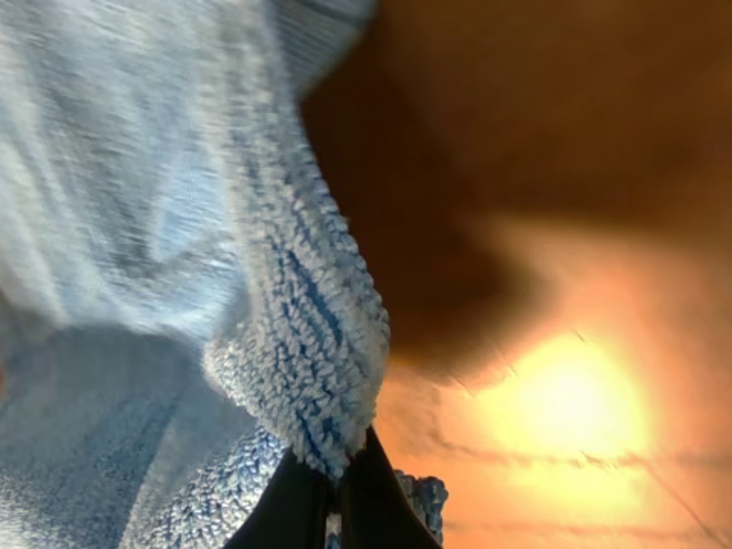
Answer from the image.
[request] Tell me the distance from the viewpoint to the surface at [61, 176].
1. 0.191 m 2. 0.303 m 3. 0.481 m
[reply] 1.
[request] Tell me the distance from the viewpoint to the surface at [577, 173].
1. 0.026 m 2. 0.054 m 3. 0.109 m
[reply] 3.
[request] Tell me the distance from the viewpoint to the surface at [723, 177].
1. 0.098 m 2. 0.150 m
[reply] 1.
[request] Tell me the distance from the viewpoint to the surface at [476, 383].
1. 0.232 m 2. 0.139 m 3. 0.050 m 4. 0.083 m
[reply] 2.
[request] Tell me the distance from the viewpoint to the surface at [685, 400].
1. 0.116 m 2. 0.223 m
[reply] 1.
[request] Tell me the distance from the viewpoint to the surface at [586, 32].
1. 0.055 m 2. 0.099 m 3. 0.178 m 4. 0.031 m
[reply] 2.
